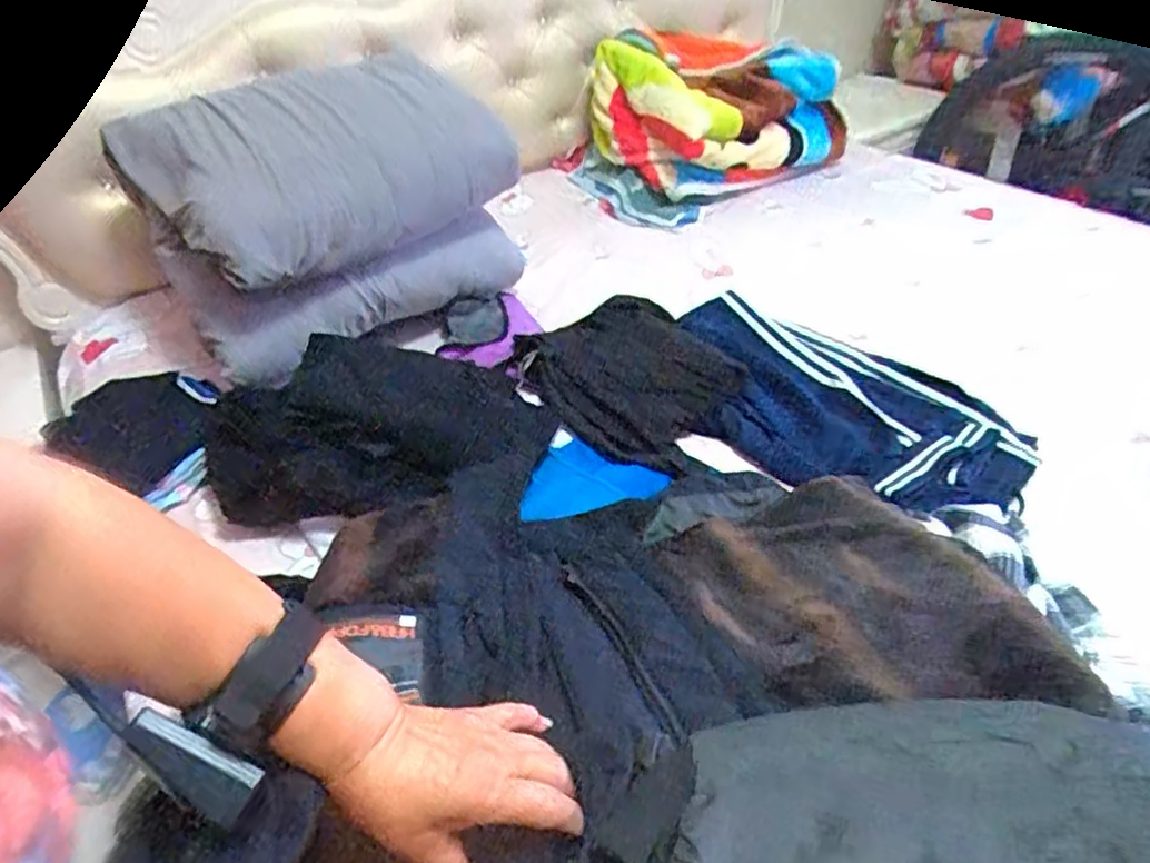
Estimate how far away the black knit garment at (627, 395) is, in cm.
104.8
